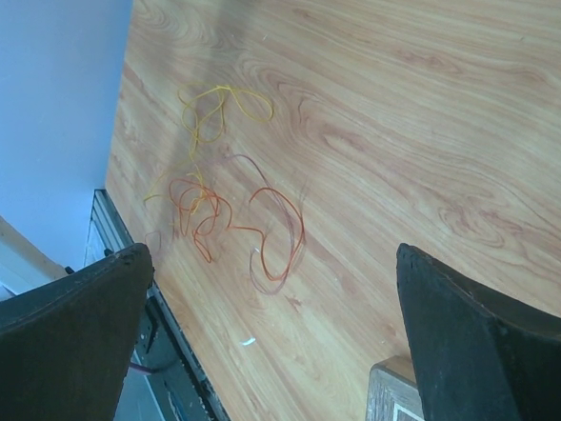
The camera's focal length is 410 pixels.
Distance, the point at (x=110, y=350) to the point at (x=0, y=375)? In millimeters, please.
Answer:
Best guess: 44mm.
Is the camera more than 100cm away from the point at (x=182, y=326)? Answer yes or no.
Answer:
No.
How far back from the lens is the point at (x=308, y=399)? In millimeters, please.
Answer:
Roughly 381mm.
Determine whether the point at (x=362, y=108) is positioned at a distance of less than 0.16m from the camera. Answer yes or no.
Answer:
No.
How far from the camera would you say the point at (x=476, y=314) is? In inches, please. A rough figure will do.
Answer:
Roughly 3in.
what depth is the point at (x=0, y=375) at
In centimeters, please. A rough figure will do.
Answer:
7cm from the camera.
